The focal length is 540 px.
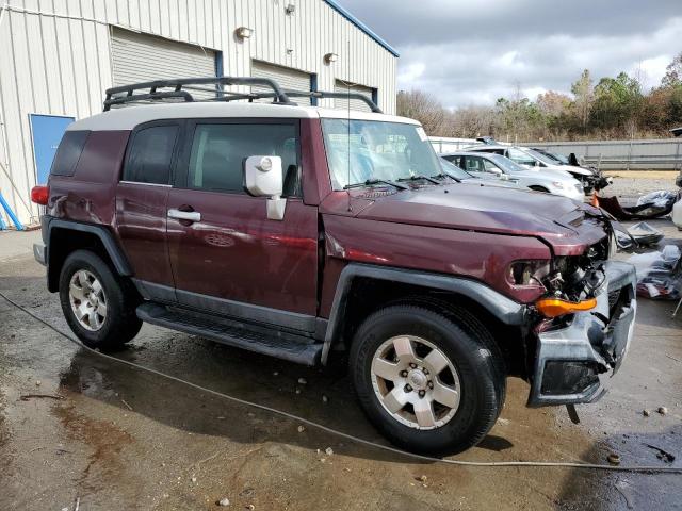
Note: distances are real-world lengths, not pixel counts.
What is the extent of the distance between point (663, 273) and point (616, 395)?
3.35 meters

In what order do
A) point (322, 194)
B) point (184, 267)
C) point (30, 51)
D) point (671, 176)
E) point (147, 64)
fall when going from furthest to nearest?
point (671, 176), point (147, 64), point (30, 51), point (184, 267), point (322, 194)

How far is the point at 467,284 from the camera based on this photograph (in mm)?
2793

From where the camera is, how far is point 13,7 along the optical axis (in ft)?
32.8

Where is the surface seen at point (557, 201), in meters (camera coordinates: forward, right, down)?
(3.57, 1.45, -0.36)

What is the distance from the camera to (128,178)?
13.9 feet

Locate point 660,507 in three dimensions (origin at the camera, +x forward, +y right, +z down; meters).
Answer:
(2.69, 1.60, 1.27)

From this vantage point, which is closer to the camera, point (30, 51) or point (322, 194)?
point (322, 194)

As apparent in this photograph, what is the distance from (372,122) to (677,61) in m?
59.7

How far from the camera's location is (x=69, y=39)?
11039mm

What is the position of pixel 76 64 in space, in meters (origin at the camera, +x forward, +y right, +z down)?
(11.29, -5.58, -4.03)

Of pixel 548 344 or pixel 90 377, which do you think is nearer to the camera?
pixel 548 344

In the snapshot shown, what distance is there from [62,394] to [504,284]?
3.26m

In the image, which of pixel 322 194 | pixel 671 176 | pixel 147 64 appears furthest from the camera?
pixel 671 176

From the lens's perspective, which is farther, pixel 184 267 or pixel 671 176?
pixel 671 176

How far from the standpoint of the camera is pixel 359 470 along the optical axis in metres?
3.01

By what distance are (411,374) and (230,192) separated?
1704 millimetres

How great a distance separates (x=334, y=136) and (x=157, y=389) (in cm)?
229

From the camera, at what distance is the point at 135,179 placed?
13.7ft

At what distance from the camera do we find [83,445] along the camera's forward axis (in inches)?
129

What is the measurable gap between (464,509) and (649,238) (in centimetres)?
765

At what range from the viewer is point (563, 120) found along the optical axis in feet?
170

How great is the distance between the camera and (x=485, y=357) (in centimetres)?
282
